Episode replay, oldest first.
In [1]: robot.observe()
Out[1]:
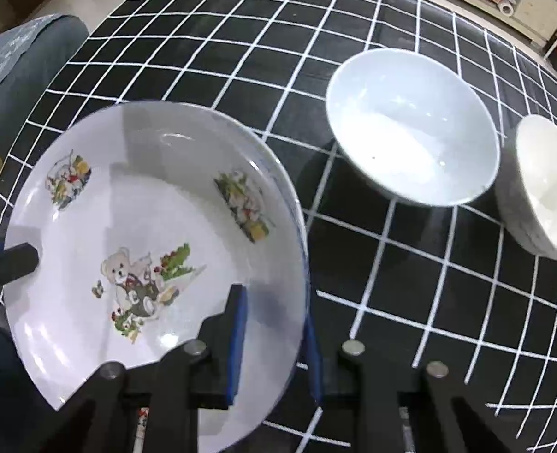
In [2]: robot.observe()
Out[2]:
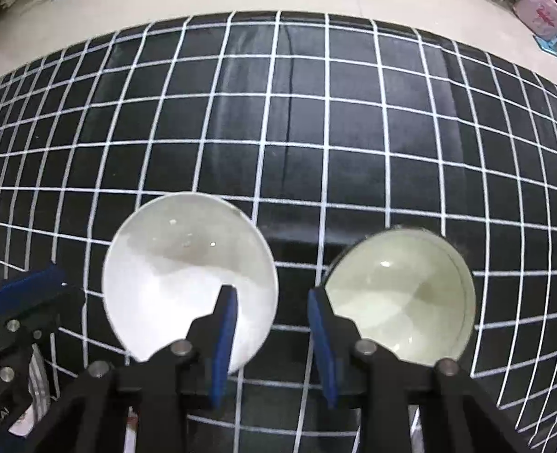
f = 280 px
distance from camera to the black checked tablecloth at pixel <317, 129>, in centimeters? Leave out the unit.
23.2

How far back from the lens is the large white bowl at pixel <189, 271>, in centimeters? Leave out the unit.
21.5

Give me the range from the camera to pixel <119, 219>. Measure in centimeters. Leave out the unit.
23.1

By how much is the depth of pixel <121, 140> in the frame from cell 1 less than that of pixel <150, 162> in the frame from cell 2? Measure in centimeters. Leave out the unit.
10.2

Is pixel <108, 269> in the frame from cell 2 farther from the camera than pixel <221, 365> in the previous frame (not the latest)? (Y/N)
Y

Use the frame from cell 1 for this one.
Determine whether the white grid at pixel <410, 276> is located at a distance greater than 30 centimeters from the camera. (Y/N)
N

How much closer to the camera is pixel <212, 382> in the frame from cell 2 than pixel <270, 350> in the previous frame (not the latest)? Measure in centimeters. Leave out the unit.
5.5

